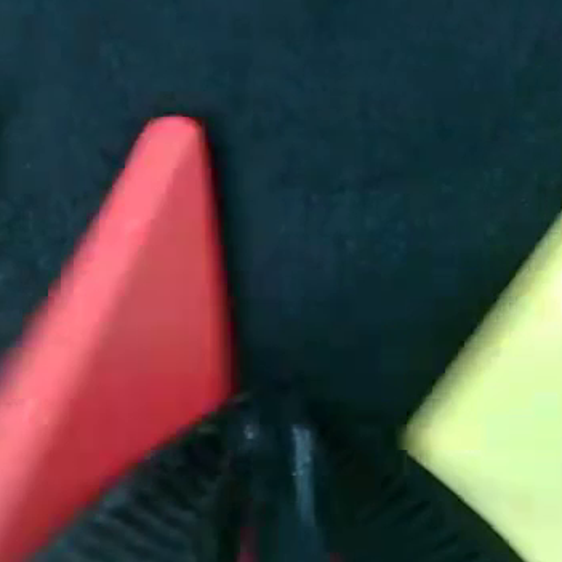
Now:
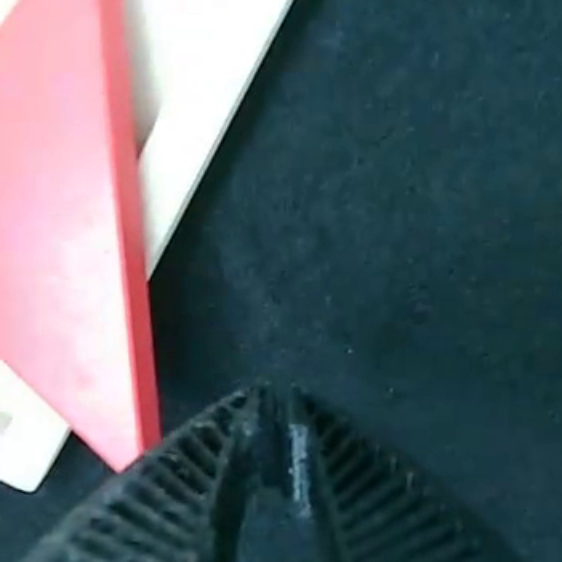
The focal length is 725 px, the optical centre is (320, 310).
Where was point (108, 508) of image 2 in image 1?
on the gripper
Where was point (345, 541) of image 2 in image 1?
on the gripper
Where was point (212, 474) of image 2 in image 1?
on the gripper
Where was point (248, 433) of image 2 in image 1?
on the gripper
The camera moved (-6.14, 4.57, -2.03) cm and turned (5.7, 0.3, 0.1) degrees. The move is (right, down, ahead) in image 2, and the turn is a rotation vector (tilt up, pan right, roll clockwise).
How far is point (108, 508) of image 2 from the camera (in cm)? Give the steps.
In image 1: it moves with the camera, so can't triangulate
Depth ≈ 9.7 cm
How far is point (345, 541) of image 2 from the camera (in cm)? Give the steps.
In image 1: it moves with the camera, so can't triangulate
Depth ≈ 9.3 cm
